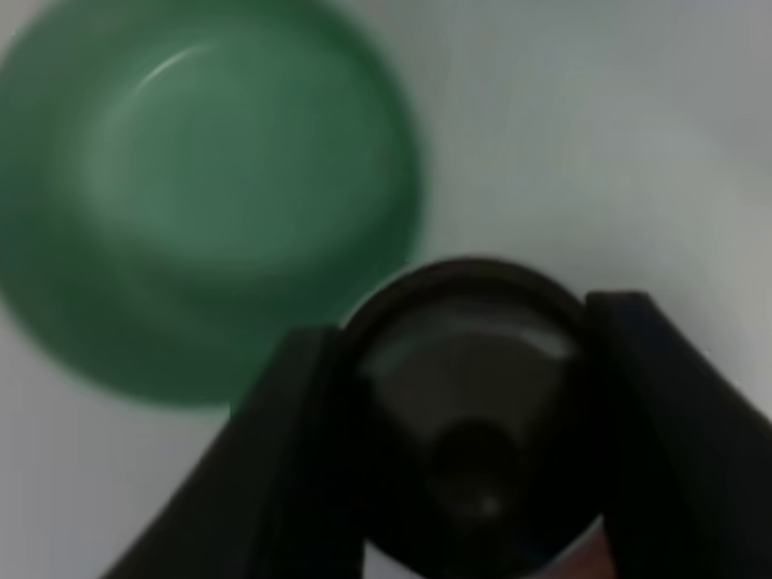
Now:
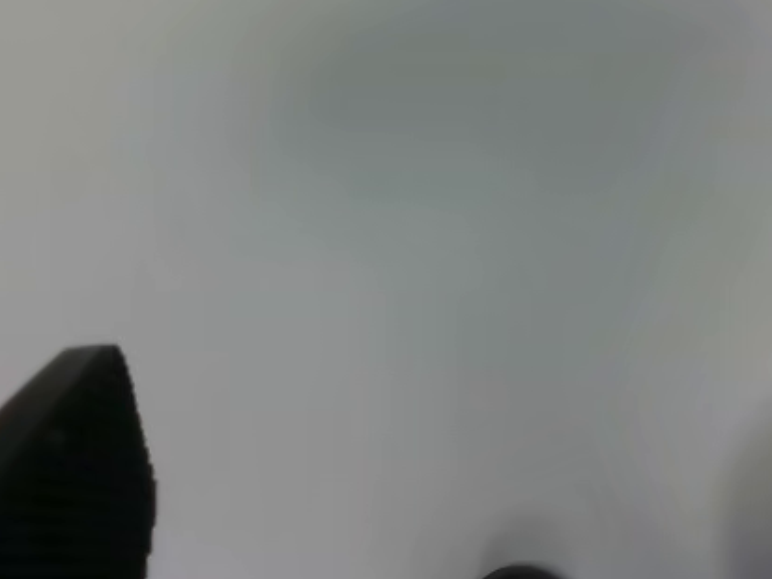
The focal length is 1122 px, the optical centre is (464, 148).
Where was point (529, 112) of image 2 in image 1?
out of view
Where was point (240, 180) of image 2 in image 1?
out of view
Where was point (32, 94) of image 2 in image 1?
out of view
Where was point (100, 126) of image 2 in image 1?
out of view
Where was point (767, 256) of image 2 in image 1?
out of view
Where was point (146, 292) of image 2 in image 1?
out of view
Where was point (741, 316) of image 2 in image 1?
out of view
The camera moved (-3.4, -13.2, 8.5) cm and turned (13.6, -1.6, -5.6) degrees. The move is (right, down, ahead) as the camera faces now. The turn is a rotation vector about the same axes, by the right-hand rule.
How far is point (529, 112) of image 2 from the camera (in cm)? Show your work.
Same point in image 1: out of view, so can't triangulate
Depth ≈ 31.1 cm
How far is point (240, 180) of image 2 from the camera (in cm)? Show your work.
Same point in image 1: out of view, so can't triangulate
Depth ≈ 30.7 cm
